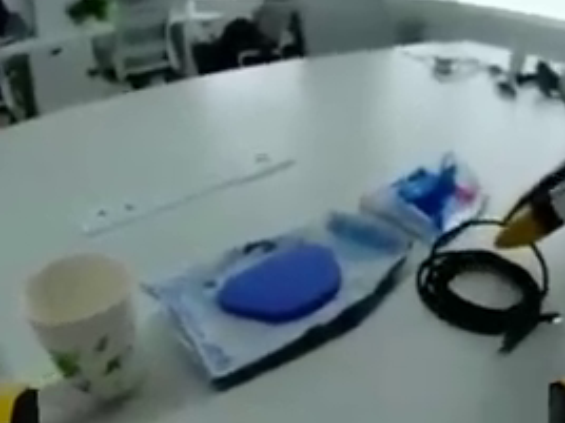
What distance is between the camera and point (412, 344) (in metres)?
0.309

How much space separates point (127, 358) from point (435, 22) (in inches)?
105.77

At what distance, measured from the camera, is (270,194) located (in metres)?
0.521

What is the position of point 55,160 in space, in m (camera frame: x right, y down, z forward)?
(-0.358, -0.079, 0.642)

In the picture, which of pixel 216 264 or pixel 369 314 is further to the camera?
pixel 216 264

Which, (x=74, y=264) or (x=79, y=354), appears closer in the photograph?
(x=79, y=354)

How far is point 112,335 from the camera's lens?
23.9 cm

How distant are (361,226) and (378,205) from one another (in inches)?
1.94

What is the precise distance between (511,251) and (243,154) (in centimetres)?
38.2

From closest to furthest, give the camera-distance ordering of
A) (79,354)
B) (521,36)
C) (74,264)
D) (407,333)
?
(79,354) → (74,264) → (407,333) → (521,36)

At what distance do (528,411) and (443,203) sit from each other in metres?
0.270

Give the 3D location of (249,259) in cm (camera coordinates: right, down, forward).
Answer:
(-2.9, 4.3, 39.6)

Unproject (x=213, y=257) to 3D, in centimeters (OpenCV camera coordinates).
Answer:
(-6.3, 4.3, 40.9)

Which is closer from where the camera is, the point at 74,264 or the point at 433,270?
the point at 74,264

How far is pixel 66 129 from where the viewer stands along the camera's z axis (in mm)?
780

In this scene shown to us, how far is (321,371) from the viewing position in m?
0.291

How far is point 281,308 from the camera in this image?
328 millimetres

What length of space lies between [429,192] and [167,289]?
283mm

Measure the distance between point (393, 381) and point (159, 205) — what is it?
0.334 m

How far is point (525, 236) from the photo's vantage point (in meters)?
0.317

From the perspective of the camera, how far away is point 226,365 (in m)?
0.283

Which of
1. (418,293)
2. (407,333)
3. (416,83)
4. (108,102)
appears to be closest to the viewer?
(407,333)

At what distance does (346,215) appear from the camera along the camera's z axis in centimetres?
43.2
